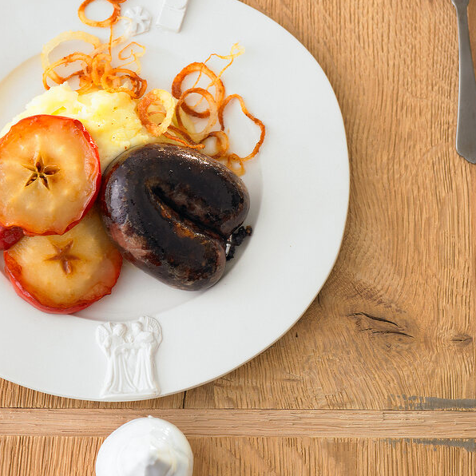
**For this image, determine the depth of the white ceramic salt shaker.**
626 millimeters.

**From the viewpoint of this shot, is the crispy onion ring near (249,117) under 1500 millimeters away?**
Yep.

**How far is the dark sausage from me, looking through this camera?**
650 millimeters.

**distance camera the mashed potato**
668 millimeters.

**what is distance of the apple slice with red peel near (41,175) to the camera**
636 millimeters.

**What's the camera's distance to pixel (201,311)?**
677 millimeters.

